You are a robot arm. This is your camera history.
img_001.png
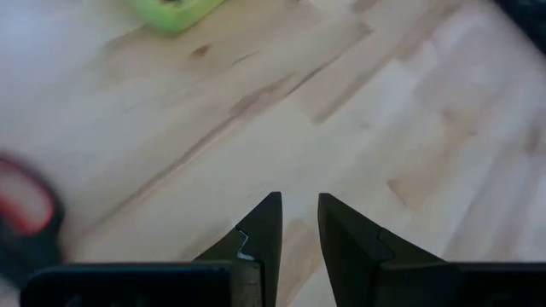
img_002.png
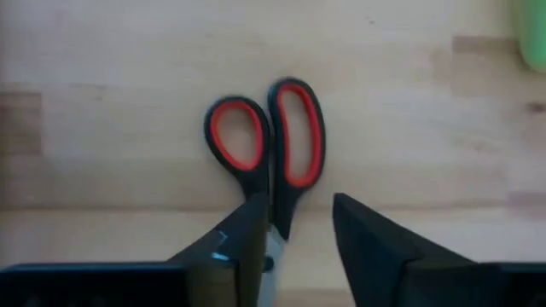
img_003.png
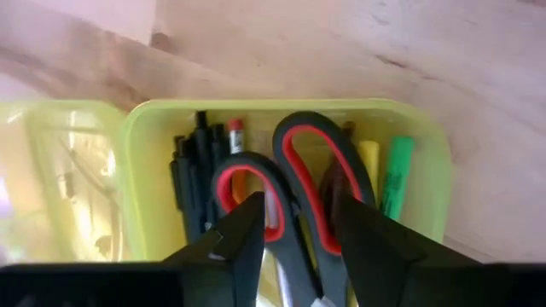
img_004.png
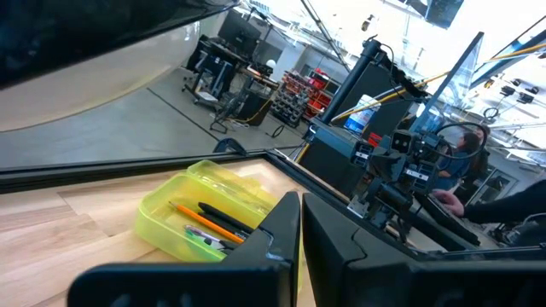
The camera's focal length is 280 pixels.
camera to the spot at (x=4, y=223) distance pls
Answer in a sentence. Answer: I'd say 0.220 m.
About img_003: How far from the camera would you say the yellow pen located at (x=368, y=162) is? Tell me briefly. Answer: Maybe 0.121 m.
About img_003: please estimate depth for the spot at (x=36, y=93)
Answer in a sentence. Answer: Its depth is about 0.194 m.
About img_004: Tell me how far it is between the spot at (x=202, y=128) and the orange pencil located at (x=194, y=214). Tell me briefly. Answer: Somewhere around 2.257 m.
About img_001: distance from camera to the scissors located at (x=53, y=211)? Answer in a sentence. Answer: I'd estimate 0.181 m.
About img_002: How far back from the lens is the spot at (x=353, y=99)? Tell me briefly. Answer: About 0.183 m from the camera.
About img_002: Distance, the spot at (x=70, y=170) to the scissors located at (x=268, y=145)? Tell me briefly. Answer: roughly 0.122 m
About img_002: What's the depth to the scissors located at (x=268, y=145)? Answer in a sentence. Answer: It's roughly 0.169 m from the lens.
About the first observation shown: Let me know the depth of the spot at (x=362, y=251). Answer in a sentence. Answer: It's roughly 0.063 m from the lens.
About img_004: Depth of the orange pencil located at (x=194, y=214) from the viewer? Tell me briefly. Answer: Estimated at 0.337 m.
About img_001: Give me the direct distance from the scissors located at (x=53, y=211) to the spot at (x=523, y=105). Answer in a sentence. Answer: That's roughly 0.562 m.
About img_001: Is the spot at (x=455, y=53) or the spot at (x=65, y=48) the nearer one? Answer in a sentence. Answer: The spot at (x=65, y=48) is nearer.
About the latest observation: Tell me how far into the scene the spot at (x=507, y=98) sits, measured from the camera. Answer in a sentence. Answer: The spot at (x=507, y=98) sits about 3.338 m away.
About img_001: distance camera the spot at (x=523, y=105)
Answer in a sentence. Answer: I'd estimate 0.396 m.
